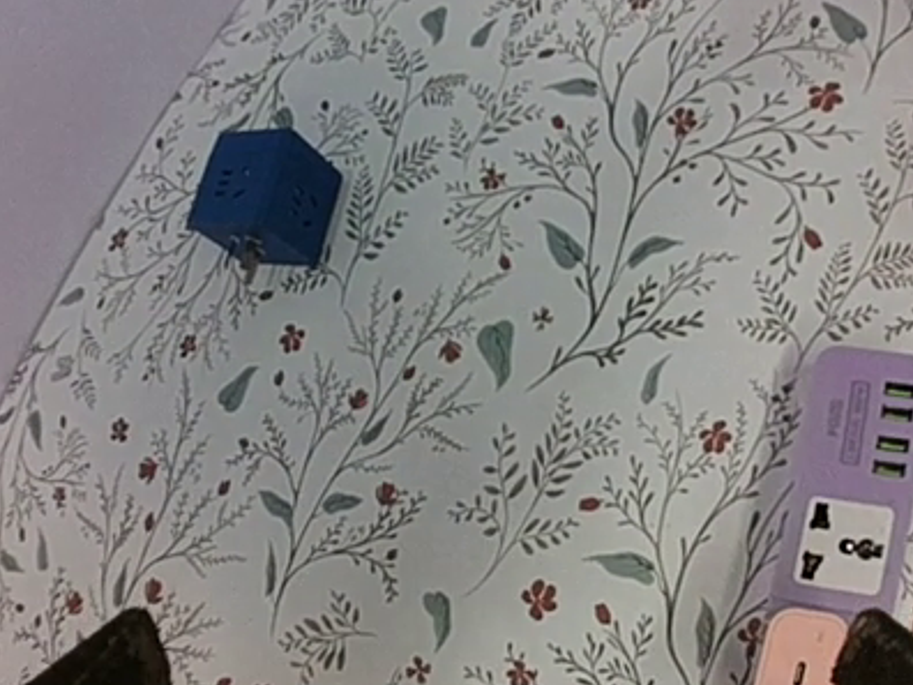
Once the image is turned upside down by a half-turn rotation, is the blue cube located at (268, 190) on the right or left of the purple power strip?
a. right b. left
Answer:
a
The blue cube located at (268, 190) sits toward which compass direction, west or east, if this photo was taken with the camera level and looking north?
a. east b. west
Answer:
b
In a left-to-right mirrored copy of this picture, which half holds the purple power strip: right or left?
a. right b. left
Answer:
b
